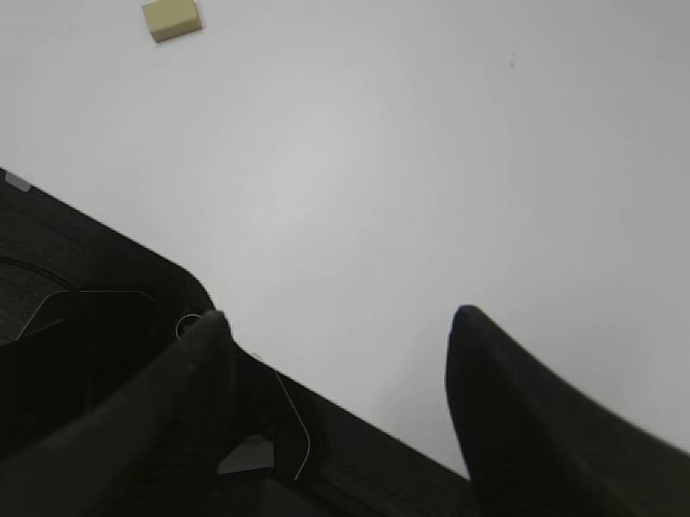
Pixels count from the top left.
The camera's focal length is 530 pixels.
How far must the end effector move forward until its tips are level with the eraser?
A. 26.0 cm B. 50.6 cm
-> A
Left or right of the claw is the eraser?
A. right B. left
-> B
